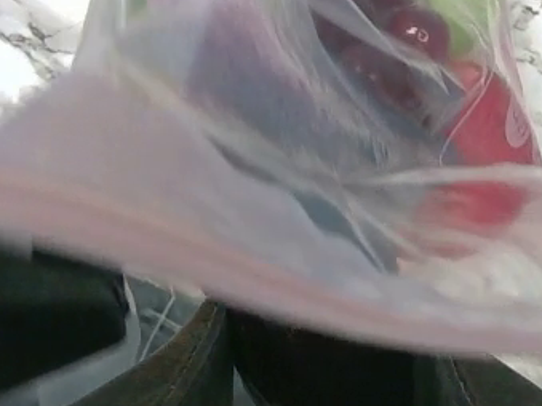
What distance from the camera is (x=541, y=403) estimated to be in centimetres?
7.6

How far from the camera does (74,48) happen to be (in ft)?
1.319

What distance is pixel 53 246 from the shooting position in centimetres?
7.6

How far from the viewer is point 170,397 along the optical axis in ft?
0.292

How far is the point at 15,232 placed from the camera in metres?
0.072

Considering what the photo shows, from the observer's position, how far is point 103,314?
0.079m

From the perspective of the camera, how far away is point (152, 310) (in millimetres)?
405

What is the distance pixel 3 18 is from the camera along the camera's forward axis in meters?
0.416

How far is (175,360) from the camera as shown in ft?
0.342
